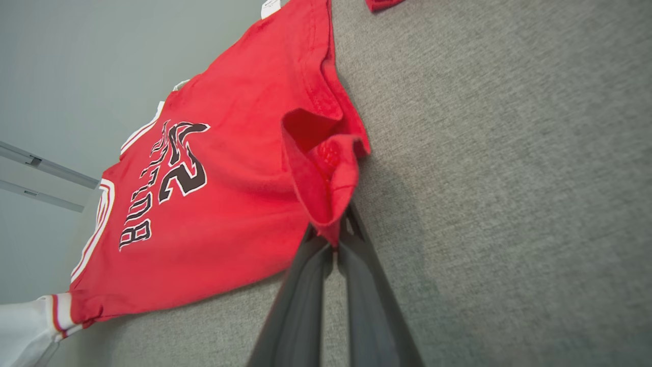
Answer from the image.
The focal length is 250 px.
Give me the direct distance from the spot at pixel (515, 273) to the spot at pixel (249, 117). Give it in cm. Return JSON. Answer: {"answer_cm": 18.5}
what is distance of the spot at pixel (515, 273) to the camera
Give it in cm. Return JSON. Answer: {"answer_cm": 8.6}
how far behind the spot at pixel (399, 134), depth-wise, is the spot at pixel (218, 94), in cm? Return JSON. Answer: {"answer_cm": 12.3}
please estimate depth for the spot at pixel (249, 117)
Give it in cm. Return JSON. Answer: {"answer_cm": 19.5}
